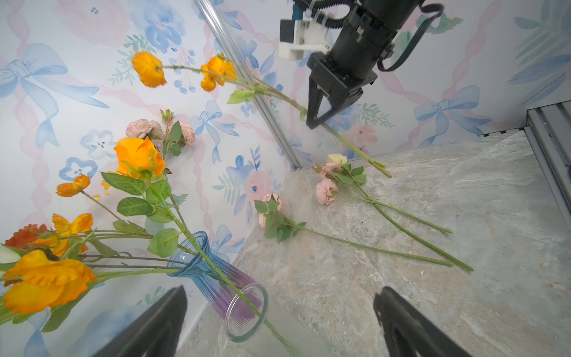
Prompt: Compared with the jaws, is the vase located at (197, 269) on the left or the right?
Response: Left.

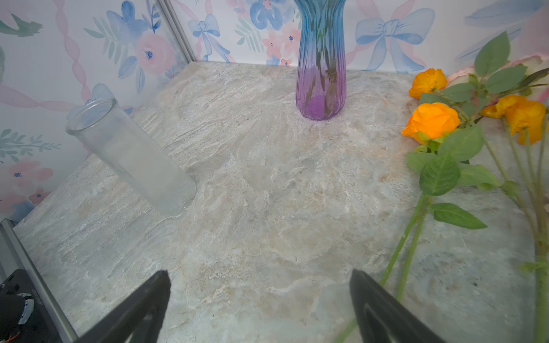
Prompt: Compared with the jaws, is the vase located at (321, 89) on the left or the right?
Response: Right.

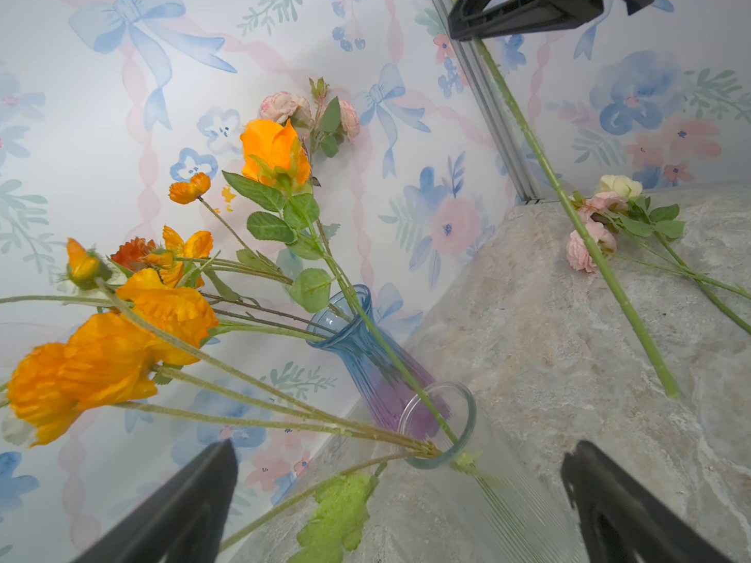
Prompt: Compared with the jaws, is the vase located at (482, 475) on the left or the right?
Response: Right.

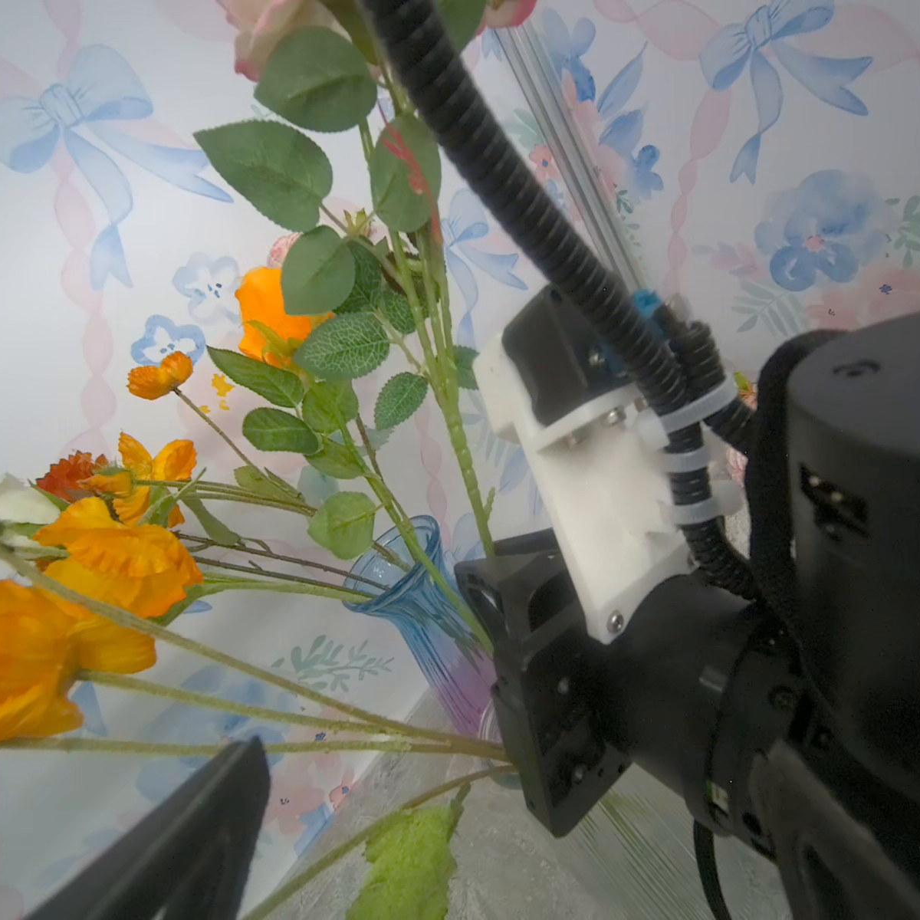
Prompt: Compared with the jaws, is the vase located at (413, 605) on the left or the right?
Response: Left.

